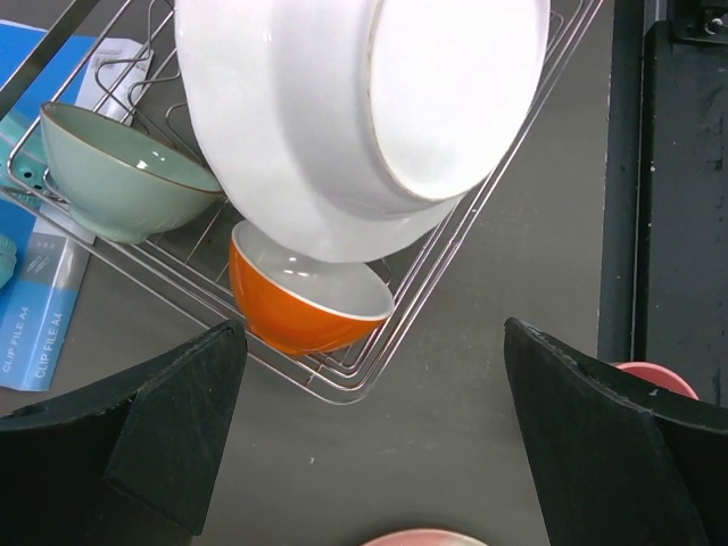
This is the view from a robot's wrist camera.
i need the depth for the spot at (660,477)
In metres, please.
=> The camera is 0.066 m from the spot at (660,477).
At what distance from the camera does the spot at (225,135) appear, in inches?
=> Maybe 6.5 in.
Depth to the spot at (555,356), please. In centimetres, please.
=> 10.6 cm from the camera.
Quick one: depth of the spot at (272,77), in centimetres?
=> The depth is 15.8 cm.
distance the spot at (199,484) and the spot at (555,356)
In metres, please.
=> About 0.094 m.
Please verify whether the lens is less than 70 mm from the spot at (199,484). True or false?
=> False.
